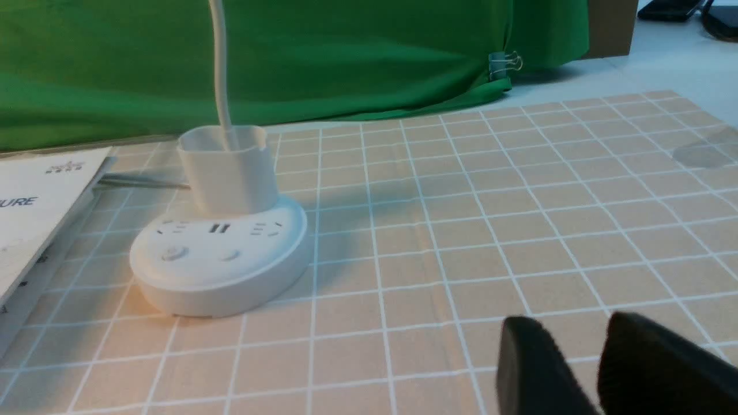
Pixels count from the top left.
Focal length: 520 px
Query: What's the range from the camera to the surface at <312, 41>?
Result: 23.4in
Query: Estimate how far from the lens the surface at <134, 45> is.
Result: 23.1in
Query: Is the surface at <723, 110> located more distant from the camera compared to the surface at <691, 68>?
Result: Nope
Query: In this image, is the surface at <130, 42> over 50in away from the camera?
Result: Nope
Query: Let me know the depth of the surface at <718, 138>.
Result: 20.5in
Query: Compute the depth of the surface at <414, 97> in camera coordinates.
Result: 24.7in
